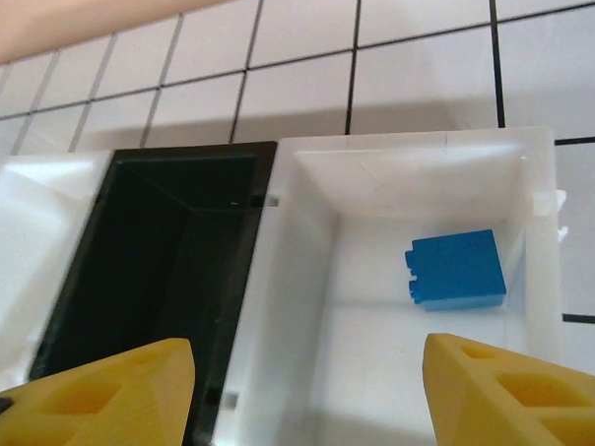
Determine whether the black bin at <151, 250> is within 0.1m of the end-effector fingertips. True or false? False.
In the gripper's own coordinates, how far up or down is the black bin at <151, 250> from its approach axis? Down 0.071m.
